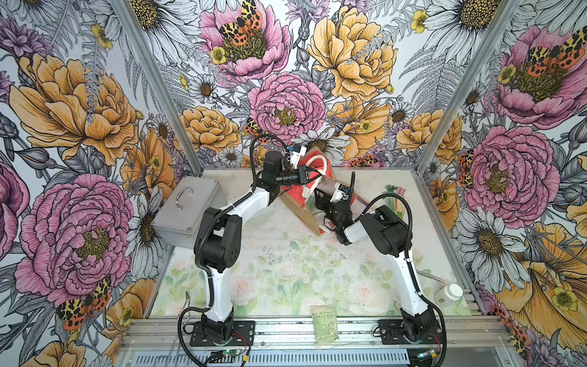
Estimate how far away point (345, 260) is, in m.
0.917
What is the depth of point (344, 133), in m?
1.111
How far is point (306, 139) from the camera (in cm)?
113.3
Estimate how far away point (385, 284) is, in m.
0.856
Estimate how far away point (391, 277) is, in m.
0.872
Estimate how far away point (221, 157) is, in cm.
122.6
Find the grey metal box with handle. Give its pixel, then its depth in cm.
(197, 195), 92.4 cm
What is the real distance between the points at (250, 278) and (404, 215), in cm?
71.5
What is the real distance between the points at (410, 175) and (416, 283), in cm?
71.3
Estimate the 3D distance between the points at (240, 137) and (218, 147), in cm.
13.7
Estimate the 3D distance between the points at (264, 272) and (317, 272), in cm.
20.3
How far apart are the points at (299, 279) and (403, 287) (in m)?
0.372
